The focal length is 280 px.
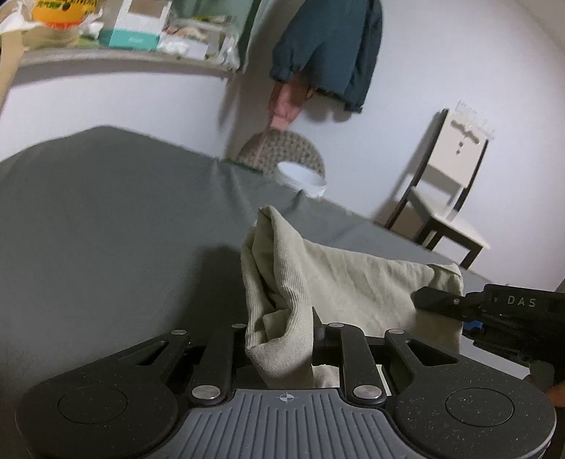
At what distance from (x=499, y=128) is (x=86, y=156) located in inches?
73.32

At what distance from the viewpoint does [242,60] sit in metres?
0.886

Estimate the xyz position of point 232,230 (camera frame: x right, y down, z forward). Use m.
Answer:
(-0.052, 0.001, 0.283)

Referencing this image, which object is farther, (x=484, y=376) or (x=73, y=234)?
(x=73, y=234)

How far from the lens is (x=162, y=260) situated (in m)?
0.212

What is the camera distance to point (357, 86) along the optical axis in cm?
110.8

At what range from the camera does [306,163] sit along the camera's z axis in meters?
1.467

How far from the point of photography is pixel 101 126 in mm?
397

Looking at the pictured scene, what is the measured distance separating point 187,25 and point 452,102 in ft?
4.364

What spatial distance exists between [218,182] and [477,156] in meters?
1.535

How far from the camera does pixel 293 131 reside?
140.7 centimetres

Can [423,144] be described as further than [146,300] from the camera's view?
Yes

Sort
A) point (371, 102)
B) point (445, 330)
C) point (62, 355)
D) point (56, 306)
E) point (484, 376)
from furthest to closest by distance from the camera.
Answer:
1. point (371, 102)
2. point (445, 330)
3. point (56, 306)
4. point (62, 355)
5. point (484, 376)

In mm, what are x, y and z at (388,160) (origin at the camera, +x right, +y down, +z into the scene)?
(578, -384, 1411)

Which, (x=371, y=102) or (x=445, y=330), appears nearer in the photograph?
(x=445, y=330)

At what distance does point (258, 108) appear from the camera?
1.304m

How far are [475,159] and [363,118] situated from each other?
0.697 metres

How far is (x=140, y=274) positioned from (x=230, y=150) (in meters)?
1.323

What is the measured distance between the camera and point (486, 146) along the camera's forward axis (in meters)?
1.238

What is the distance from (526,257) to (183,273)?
7.687 feet

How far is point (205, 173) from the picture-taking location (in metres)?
0.371

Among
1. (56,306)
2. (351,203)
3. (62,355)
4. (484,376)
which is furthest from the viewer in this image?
(351,203)

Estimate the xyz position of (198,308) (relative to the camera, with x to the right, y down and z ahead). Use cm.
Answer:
(-6.1, 5.6, 18.8)
